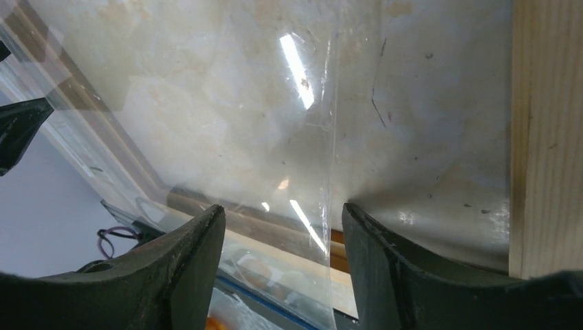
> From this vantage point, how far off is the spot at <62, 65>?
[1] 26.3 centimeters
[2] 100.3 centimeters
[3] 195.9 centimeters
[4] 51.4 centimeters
1
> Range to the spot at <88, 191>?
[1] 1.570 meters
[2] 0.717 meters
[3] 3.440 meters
2
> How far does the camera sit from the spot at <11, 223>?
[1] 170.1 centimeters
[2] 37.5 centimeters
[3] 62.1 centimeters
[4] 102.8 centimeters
3
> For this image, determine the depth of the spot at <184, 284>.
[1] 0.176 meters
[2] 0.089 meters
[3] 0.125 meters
2
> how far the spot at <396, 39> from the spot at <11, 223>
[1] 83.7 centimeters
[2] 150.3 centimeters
1
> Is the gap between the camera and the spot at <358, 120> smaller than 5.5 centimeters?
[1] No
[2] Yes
1
